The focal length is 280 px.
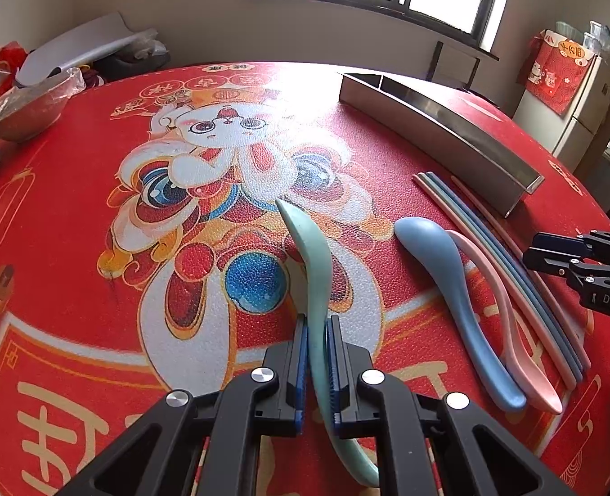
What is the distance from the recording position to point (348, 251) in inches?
6.63

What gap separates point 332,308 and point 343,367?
57 mm

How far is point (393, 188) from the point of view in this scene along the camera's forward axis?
22.0 cm

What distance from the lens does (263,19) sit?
880 mm

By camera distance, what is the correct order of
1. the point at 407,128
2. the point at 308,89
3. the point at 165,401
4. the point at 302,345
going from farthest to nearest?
the point at 308,89 > the point at 407,128 > the point at 302,345 > the point at 165,401

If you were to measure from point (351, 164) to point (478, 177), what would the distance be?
13.0 centimetres

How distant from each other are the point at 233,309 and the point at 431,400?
100mm

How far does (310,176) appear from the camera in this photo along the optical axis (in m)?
0.215

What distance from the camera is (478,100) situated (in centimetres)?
59.5

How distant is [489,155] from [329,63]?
1145mm

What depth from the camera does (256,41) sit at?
0.953 metres

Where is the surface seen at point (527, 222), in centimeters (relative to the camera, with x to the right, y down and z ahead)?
(23.8, -2.8, 22.5)

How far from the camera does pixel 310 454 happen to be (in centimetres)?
9.3

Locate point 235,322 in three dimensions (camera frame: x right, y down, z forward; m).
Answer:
(-0.034, 0.037, 0.130)

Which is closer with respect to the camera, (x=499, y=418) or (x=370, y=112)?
(x=499, y=418)

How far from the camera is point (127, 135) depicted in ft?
0.787

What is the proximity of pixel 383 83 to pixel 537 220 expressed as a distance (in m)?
0.298

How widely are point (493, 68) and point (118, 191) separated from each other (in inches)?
82.05

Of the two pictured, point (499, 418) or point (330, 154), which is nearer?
point (499, 418)

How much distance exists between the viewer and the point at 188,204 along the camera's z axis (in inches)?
7.06

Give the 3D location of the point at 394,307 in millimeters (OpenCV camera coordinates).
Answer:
(49, 33, 146)

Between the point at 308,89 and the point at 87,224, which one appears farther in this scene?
the point at 308,89

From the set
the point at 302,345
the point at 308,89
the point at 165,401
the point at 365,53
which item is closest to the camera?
the point at 165,401
